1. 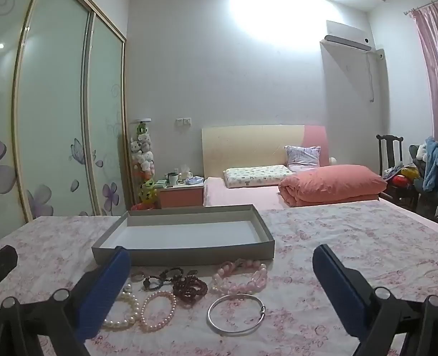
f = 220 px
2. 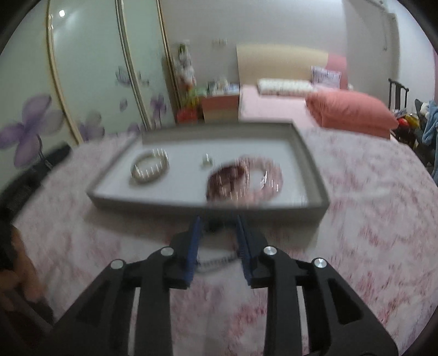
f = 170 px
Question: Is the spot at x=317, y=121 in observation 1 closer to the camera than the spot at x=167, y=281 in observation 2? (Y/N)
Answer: N

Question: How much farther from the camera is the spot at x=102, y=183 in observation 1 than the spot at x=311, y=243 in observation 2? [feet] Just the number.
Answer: 5.3

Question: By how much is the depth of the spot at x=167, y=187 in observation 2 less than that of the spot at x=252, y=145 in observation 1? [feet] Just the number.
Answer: 7.0

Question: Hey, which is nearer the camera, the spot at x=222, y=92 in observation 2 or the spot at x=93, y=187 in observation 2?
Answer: spot at x=93, y=187 in observation 2

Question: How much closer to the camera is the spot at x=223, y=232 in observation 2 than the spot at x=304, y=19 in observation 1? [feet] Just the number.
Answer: 6.6

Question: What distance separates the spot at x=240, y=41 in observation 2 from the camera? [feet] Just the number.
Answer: 5.0

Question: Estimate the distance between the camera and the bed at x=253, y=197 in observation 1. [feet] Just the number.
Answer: 5.7

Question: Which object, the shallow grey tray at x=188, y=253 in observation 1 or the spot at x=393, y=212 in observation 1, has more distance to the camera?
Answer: spot at x=393, y=212 in observation 1

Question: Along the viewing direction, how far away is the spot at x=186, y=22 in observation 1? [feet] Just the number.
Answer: 7.1

